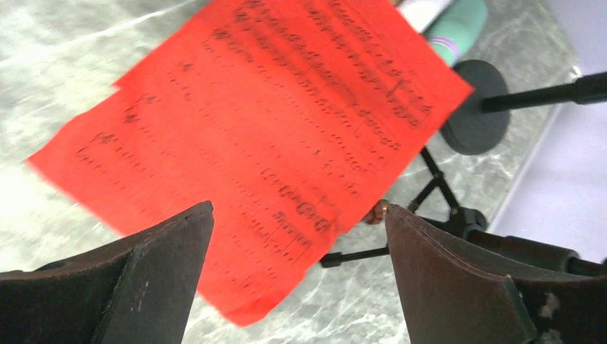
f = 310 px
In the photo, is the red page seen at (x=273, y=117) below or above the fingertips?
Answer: above
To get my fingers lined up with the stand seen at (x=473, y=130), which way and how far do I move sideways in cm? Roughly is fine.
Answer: right 19
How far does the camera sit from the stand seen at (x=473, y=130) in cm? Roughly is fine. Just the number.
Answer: 35
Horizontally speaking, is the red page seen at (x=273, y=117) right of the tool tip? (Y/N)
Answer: N
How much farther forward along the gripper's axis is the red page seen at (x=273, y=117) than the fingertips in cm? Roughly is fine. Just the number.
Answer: 11
